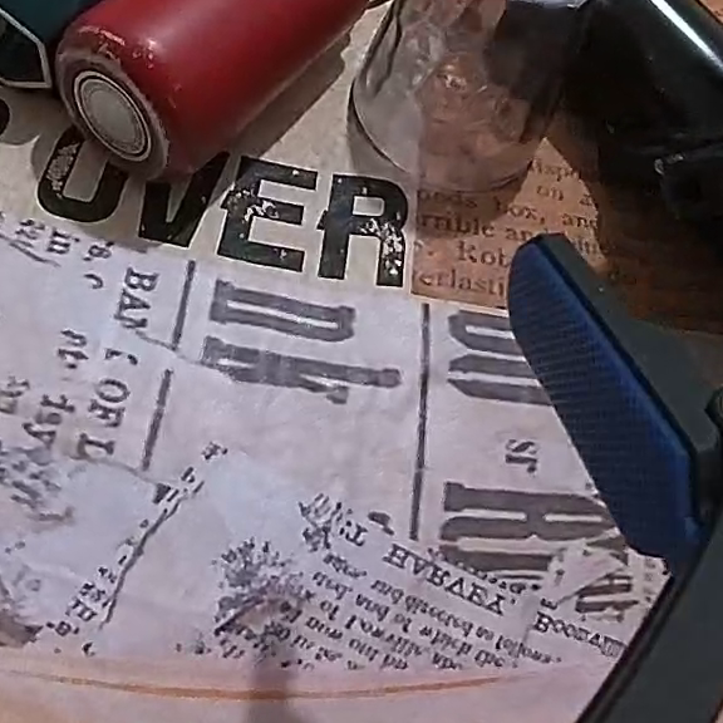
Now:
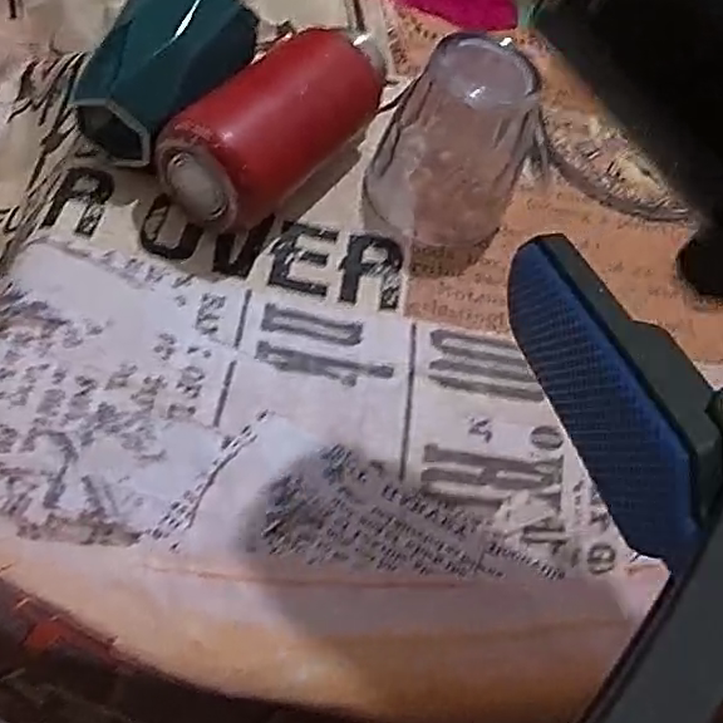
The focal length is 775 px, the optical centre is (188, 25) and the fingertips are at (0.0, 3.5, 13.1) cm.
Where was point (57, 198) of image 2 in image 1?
out of view
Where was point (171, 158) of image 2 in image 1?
[76, 76]
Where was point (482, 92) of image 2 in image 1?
out of view
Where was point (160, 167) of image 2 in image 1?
[63, 89]
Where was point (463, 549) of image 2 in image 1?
[500, 629]
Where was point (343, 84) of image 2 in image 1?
out of view
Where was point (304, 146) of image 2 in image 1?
[266, 53]
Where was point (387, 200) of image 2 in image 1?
[383, 127]
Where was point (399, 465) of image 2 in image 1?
[410, 516]
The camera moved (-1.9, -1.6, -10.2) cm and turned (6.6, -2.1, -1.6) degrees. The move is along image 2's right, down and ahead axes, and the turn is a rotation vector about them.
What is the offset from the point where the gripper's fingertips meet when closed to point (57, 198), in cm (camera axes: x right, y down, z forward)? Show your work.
Match in image 1: out of view, so can't triangulate
Estimated depth ≈ 35.9 cm
Right of the camera ≈ -6.3 cm
Down from the camera ≈ 8.3 cm
Offset = (right, down, depth) − fingertips = (-6.3, 8.3, 35.9) − (0.0, 3.5, 13.1) = (-6.3, 4.8, 22.8) cm
Between the fingers? no
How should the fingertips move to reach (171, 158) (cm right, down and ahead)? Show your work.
Match in image 1: (76, 76)
Lens distortion: small
Without the rotation = (76, 76) rotated by (-6.6, 2.1, 1.6) degrees = (101, 163)
Parallax in x = 101 − 171 = -70 px
Pixels from centre = 101 − 188 = -87 px
Depth = (focal length × move right − pixels from centre × move ahead) / parallax = (775 × (-1.9) − (-87) × (-10.2)) / (-70) = (-1472.5 − 887.4) / (-70) = -2359.9 / (-70) = 33.7 cm
Right of the camera = (x − centre x) × depth / focal length = (171 − 188) × 33.7 / 775 = -0.7 cm
Down from the camera = (y − centre y) × depth / focal length = (158 − 25) × 33.7 / 775 = 5.8 cm
Offset = (right, down, depth) − fingertips = (-0.7, 5.8, 33.7) − (0.0, 3.5, 13.1) = (-0.7, 2.3, 20.6) cm
Between the fingers? no
